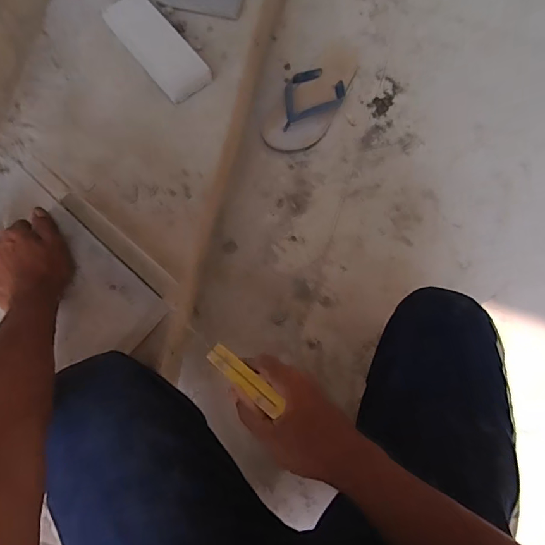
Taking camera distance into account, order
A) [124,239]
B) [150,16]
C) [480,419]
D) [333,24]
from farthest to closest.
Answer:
1. [333,24]
2. [150,16]
3. [124,239]
4. [480,419]

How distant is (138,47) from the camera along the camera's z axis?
2.263 feet

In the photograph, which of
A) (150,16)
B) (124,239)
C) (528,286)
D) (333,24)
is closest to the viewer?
(124,239)

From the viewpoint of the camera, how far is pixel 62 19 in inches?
28.17

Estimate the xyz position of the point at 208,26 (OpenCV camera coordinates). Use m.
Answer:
(-0.107, -0.413, 0.720)

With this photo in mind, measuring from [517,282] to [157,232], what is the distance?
66.3 cm

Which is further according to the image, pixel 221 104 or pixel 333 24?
pixel 333 24

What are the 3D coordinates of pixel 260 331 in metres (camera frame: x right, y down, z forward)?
(-0.022, 0.107, 0.779)

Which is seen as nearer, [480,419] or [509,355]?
[480,419]

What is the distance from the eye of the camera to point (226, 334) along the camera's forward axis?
2.533ft

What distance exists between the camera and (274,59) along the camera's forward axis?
89.7 centimetres

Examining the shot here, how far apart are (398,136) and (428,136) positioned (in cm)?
6.6

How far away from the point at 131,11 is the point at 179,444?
648mm

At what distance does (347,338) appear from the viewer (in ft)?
2.66

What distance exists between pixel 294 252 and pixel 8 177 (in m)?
0.49

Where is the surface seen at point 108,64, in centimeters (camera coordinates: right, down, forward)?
(-26.9, -34.1, 70.3)

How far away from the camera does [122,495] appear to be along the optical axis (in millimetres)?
403

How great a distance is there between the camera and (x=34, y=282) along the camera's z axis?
0.48 meters

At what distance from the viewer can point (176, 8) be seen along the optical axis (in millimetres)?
725

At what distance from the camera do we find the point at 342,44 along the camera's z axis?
0.90 m

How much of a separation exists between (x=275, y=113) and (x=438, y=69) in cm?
37.1

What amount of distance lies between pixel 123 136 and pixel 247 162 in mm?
245

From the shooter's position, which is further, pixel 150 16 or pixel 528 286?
pixel 528 286
